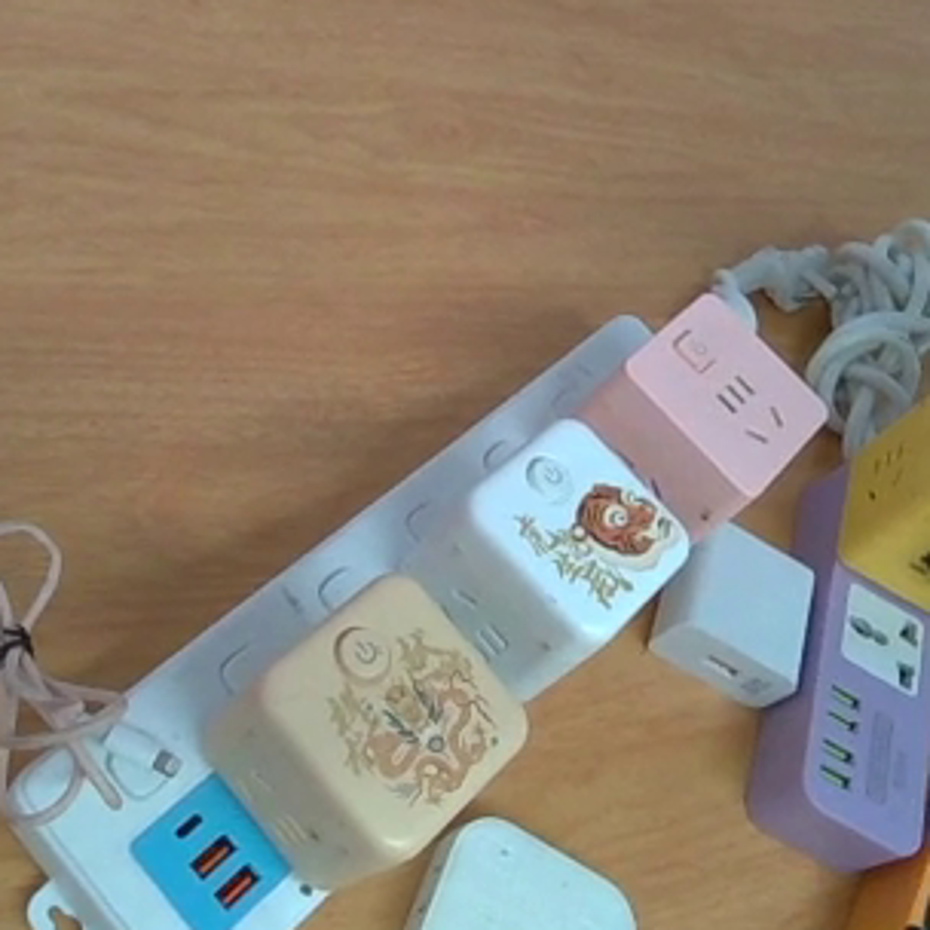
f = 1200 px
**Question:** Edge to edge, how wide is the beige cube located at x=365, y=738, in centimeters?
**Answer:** 7

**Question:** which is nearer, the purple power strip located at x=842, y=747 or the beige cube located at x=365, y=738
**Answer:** beige cube

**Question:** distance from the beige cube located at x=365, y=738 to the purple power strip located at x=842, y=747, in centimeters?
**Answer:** 21

